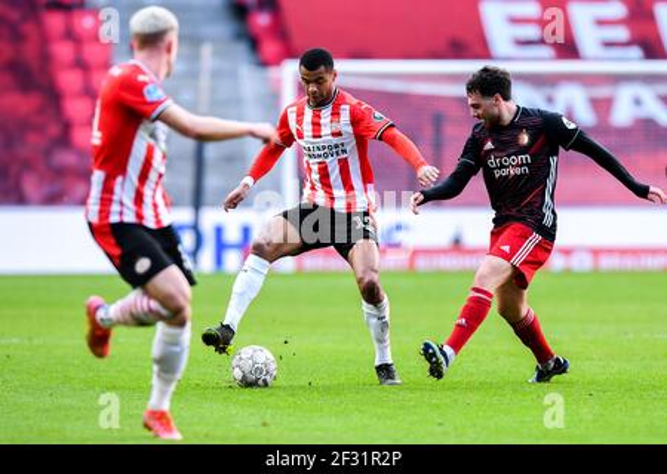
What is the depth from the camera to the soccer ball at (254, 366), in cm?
971.1
